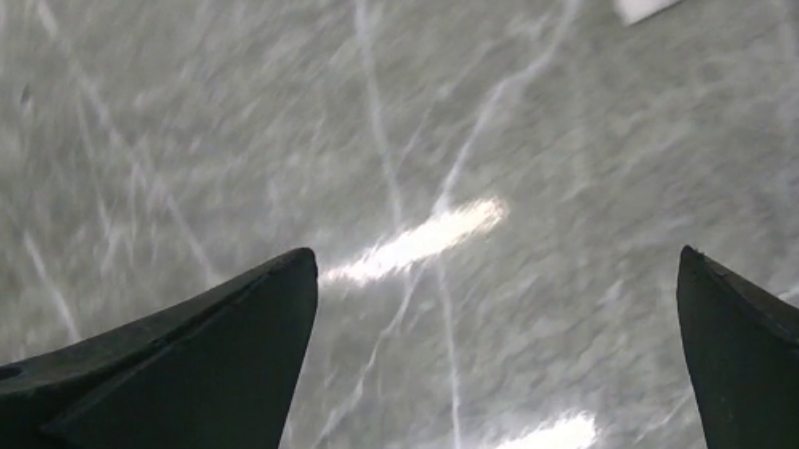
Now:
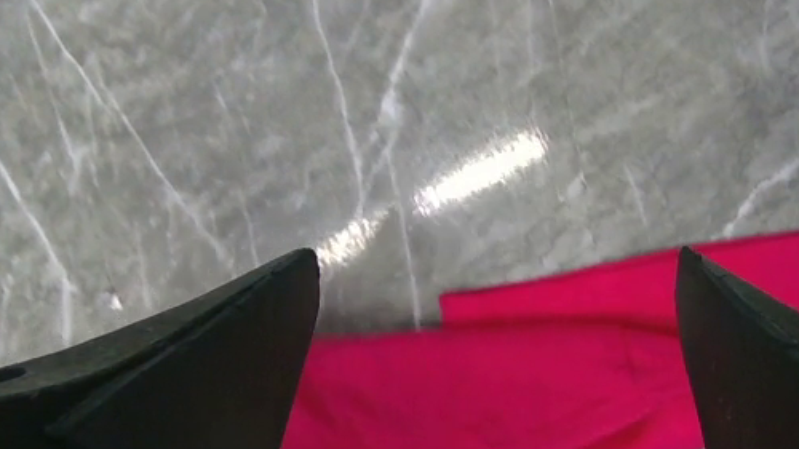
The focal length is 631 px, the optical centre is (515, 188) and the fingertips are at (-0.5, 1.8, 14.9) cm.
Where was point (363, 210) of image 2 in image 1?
[409, 302]
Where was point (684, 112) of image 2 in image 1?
[714, 230]
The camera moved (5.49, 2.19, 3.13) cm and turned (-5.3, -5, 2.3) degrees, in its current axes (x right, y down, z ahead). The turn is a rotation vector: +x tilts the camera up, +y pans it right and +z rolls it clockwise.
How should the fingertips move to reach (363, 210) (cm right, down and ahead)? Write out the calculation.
In image 1: (409, 302)
Lens distortion: small
With the camera's turn undone = (409, 302) rotated by (5.3, 5, -2.3) degrees = (469, 245)
Disparity in x = 469 - 363 = 106 px
Pixels from centre = 469 - 515 = -46 px
Depth = (focal length * move right - pixels from centre * move ahead) / disparity = (631 * 5.49 - (-46) * 3.13) / 106 = (3464.19 - (-143.98)) / 106 = 3608.17 / 106 = 34.0 cm
Right of the camera = (x - centre x) * depth / focal length = (363 - 515) * 34.0 / 631 = -8.2 cm
Down from the camera = (y - centre y) * depth / focal length = (210 - 188) * 34.0 / 631 = 1.2 cm
Offset = (right, down, depth) - fingertips = (-8.2, 1.2, 34.0) - (-0.5, 1.8, 14.9) = (-7.7, -0.6, 19.1) cm
Would closing now pinch that exact spot? no
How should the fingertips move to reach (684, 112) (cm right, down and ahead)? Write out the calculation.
In image 1: (714, 230)
Lens distortion: small
With the camera's turn undone = (714, 230) rotated by (5.3, 5, -2.3) degrees = (777, 163)
Disparity in x = 777 - 684 = 93 px
Pixels from centre = 777 - 515 = 262 px
Depth = (focal length * move right - pixels from centre * move ahead) / disparity = (631 * 5.49 - 262 * 3.13) / 93 = (3464.19 - 820.06) / 93 = 2644.13 / 93 = 28.4 cm
Right of the camera = (x - centre x) * depth / focal length = (684 - 515) * 28.4 / 631 = 7.6 cm
Down from the camera = (y - centre y) * depth / focal length = (112 - 188) * 28.4 / 631 = -3.4 cm
Offset = (right, down, depth) - fingertips = (7.6, -3.4, 28.4) - (-0.5, 1.8, 14.9) = (8.1, -5.2, 13.5) cm
Would closing now pinch that exact spot? no
